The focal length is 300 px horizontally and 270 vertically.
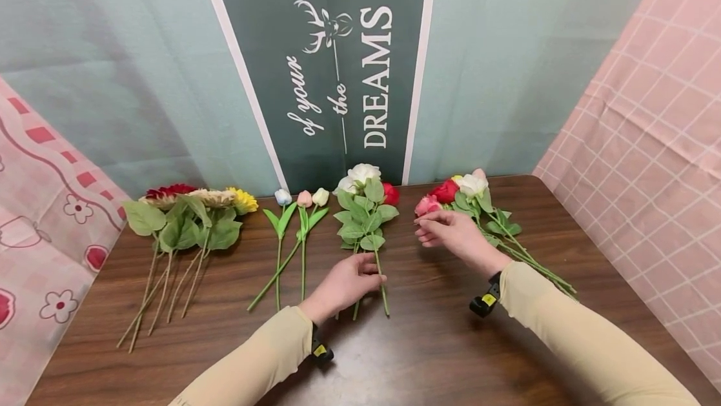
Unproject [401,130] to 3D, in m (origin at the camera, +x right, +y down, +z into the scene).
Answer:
(0.089, -0.171, 0.634)

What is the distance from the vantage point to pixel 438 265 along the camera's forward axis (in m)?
0.581

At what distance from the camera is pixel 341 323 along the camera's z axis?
0.508 meters

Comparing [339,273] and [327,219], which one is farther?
[327,219]

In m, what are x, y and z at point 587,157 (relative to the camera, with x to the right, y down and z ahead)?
(0.472, -0.105, 0.610)

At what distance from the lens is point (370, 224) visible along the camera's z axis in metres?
0.601

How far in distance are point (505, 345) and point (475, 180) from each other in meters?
0.373

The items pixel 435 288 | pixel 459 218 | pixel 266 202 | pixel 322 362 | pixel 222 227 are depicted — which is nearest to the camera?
pixel 322 362

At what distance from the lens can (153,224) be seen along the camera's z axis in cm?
63.1

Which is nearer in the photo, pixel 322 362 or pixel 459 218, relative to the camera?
pixel 322 362

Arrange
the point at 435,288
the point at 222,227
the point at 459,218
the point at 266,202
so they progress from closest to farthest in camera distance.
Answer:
the point at 459,218
the point at 435,288
the point at 222,227
the point at 266,202

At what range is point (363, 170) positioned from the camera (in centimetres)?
64.5

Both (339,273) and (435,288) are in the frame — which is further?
(435,288)

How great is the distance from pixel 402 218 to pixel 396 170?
0.134 meters

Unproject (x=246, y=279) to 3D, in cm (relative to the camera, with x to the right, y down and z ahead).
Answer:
(-21.7, 16.1, 56.8)

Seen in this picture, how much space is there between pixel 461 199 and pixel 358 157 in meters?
0.254

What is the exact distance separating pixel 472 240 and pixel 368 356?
0.262m

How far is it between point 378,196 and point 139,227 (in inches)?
19.59

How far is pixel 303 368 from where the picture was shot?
1.454 feet

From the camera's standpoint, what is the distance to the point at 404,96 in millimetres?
568

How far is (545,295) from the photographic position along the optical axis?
389 mm

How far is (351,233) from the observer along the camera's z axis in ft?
1.928

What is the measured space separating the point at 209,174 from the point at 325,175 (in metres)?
0.252
